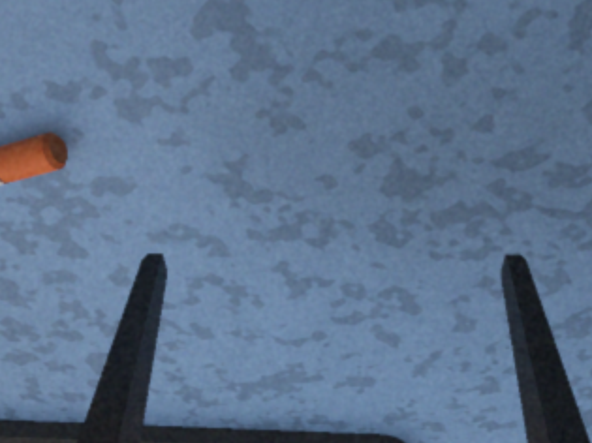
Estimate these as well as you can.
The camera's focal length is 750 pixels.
Input: How far is the point at [510, 171] from where the picture was taken?
Output: 0.153 meters.
Input: Which is closer to where the photo was taken from, the point at [111, 64] or the point at [232, 432]?
Output: The point at [111, 64] is closer to the camera.
Input: How far does the camera sit from the point at [348, 274]?
Output: The point at [348, 274] sits about 0.182 meters away.
Input: distance camera the point at [106, 83]
Output: 0.144 meters.
Input: Is the gap between the camera and the point at [363, 111] smaller than 0.23 meters? (yes/no)
Output: Yes
Input: the depth at the point at [384, 201]?
Output: Depth: 0.163 meters.
